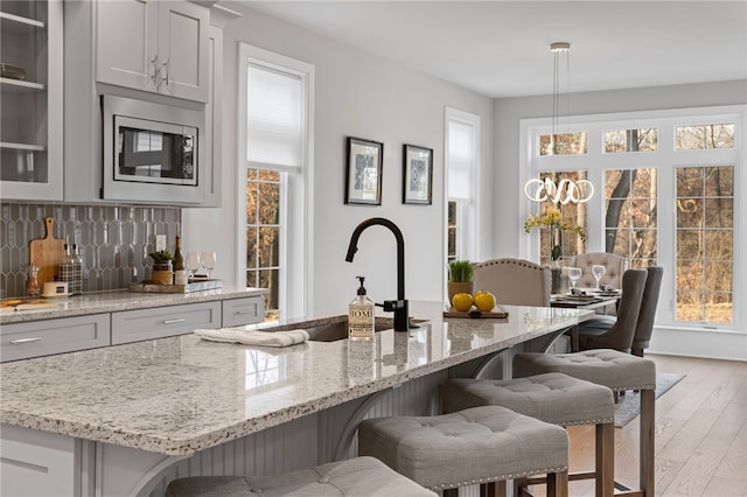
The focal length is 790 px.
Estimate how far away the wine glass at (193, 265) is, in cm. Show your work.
Edges: (189, 251), (193, 278)
True span ≈ 14.6 cm
Apparent span = √((193 − 189)² + (278 − 251)²) = 27 px
Distance from the camera = focal length × true span ÷ apparent span = 790 × 14.6 ÷ 27 = 427.2 cm
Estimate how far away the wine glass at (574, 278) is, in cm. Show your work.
Edges: (573, 266), (573, 289)
True span ≈ 18.0 cm
Apparent span = 289 − 266 = 23 px
Distance from the camera = focal length × true span ÷ apparent span = 790 × 18.0 ÷ 23 = 618.3 cm
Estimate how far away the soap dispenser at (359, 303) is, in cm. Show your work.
Edges: (360, 276), (360, 339)
True span ≈ 19.1 cm
Apparent span = 339 − 276 = 63 px
Distance from the camera = focal length × true span ÷ apparent span = 790 × 19.1 ÷ 63 = 239.5 cm
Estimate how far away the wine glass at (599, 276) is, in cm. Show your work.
Edges: (598, 264), (598, 288)
True span ≈ 19.0 cm
Apparent span = 288 − 264 = 24 px
Distance from the camera = focal length × true span ÷ apparent span = 790 × 19.0 ÷ 24 = 625.4 cm
